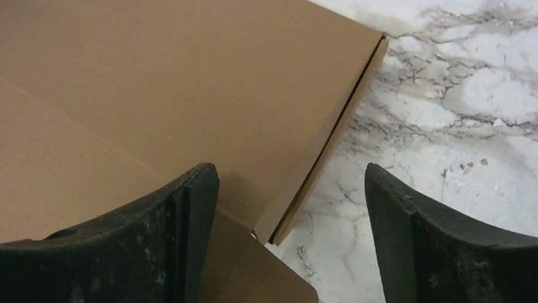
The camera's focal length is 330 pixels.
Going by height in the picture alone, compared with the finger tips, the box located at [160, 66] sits higher.
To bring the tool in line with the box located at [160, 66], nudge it left.
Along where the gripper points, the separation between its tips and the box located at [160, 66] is 3 inches.
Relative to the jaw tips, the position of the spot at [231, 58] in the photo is higher.
